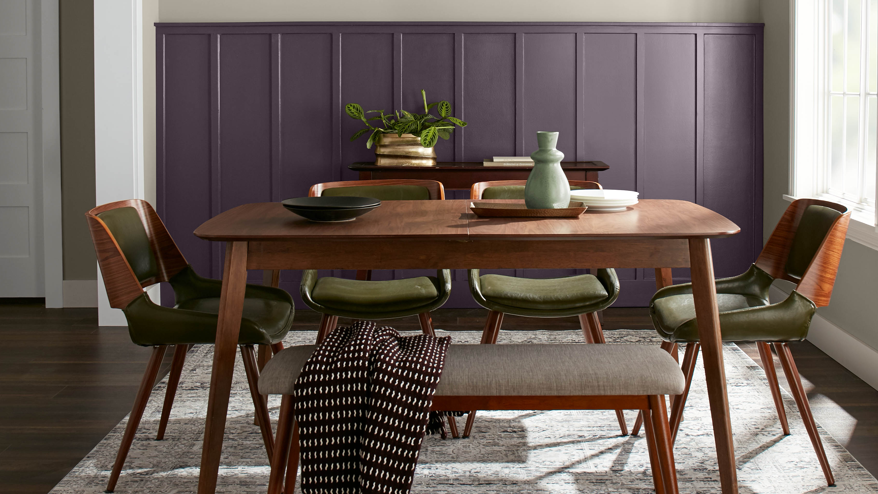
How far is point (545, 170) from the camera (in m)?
2.912
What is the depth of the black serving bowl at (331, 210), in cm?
274.4
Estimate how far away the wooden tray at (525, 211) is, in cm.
284.4
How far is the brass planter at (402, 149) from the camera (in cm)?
462.1
